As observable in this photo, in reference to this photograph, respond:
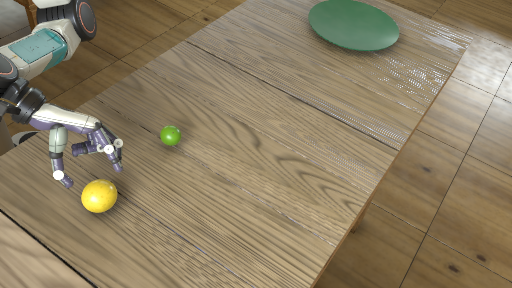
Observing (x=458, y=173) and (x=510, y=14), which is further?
(x=510, y=14)

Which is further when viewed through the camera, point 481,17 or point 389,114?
point 481,17

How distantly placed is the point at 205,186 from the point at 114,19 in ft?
7.336

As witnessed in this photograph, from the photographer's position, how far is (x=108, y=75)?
8.027 ft

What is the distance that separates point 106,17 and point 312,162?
2272mm

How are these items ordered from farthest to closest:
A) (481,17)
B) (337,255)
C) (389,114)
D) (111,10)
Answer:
(481,17) > (111,10) > (337,255) > (389,114)

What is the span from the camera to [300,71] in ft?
3.830

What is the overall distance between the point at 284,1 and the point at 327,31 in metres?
0.194

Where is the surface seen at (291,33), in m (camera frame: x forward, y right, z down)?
(1.283, 0.098, -0.306)

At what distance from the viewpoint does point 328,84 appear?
3.752ft

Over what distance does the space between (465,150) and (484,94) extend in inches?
21.49

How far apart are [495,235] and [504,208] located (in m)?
0.180

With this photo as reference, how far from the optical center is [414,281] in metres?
1.804

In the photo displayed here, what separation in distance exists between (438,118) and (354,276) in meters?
1.141

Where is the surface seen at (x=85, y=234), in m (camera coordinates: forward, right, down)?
(0.785, -0.289, 0.153)

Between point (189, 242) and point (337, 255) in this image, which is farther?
point (337, 255)

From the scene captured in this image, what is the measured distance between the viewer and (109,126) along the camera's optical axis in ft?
3.161

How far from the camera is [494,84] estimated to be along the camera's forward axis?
2.783 m

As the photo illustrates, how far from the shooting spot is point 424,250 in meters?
1.908

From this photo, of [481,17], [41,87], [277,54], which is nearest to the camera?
[277,54]

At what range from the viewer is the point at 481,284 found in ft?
5.997

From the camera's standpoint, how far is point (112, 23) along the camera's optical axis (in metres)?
2.780

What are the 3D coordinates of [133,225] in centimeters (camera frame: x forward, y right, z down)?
(80.7, -21.4, 14.2)
